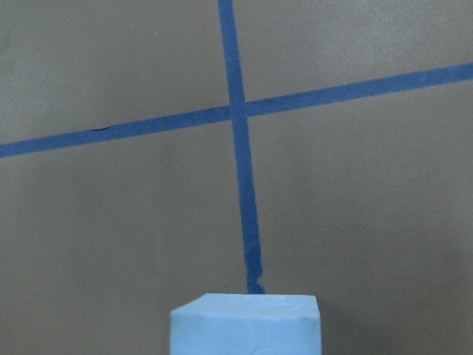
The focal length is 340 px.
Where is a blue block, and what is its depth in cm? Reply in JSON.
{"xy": [219, 323], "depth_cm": 13.3}
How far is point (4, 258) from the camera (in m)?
0.231
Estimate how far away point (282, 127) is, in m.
0.208
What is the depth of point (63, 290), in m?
0.218
